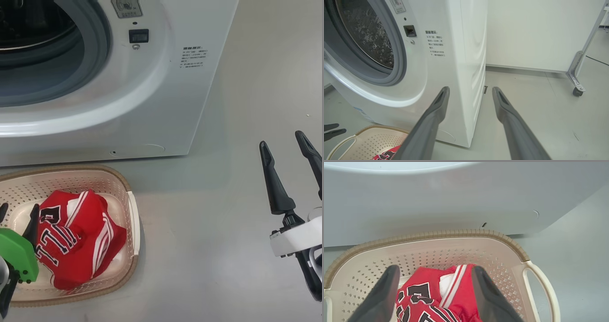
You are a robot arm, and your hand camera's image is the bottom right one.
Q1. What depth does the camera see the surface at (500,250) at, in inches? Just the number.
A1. 11.7

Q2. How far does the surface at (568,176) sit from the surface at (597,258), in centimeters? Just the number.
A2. 34.5

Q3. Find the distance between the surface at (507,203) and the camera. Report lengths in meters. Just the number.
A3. 0.309

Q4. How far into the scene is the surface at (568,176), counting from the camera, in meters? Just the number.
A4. 0.273

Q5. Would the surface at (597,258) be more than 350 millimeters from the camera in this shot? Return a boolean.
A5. True

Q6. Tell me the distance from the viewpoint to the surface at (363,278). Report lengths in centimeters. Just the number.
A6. 28.7

